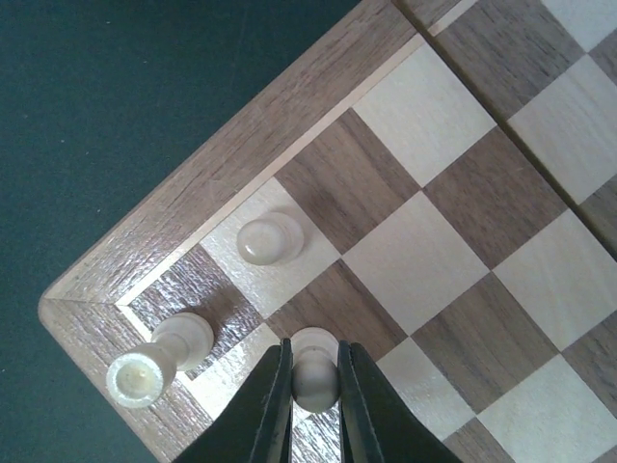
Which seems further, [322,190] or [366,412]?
[322,190]

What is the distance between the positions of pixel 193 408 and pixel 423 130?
0.11 m

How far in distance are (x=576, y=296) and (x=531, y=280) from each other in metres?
0.01

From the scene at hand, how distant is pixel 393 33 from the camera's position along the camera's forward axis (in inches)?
4.13

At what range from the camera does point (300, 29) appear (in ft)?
0.43

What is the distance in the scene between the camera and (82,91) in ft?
0.45

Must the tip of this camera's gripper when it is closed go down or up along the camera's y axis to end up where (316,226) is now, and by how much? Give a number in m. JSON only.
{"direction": "up", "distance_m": 0.035}

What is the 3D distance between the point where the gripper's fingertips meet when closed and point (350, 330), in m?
0.02

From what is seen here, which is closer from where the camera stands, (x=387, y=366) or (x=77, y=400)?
(x=387, y=366)

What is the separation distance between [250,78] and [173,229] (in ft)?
0.20

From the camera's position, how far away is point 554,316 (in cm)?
10.6

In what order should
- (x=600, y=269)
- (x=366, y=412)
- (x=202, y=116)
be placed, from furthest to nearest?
(x=202, y=116) → (x=600, y=269) → (x=366, y=412)

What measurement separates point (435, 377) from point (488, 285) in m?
0.03

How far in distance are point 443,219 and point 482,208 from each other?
0.036 ft

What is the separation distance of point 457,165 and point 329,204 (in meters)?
0.04

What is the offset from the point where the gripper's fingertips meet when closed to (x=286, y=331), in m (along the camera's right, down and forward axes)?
(-0.008, -0.004, 0.016)

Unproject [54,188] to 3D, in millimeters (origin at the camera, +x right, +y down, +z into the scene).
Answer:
(-94, -17, 140)

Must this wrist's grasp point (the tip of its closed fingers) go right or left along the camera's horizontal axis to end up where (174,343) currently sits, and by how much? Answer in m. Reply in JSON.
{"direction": "left", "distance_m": 0.037}

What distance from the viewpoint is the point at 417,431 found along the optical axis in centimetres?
5.4

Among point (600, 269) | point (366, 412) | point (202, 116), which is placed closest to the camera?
point (366, 412)

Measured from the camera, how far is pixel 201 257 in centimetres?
11.2

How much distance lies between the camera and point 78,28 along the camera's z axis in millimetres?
137

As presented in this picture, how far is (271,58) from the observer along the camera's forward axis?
133 mm

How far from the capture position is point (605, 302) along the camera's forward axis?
0.343 ft

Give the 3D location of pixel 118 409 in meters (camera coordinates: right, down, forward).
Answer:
(-0.059, 0.055, 0.117)

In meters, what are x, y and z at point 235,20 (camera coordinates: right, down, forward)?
(-0.024, -0.075, 0.133)

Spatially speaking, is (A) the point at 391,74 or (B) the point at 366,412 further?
(A) the point at 391,74
